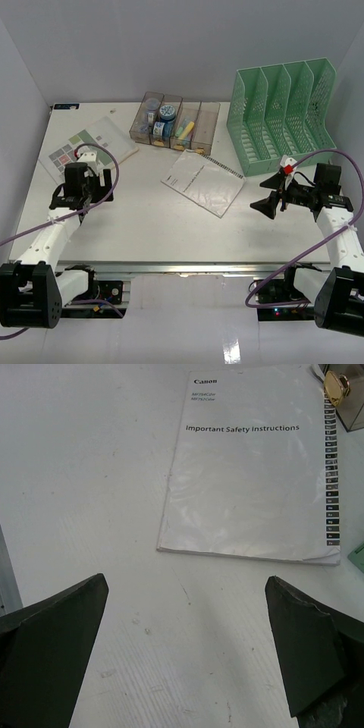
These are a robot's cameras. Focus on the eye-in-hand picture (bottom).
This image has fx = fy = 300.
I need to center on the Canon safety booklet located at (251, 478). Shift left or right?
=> right
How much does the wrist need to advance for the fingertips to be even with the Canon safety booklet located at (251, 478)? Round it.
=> 7 in
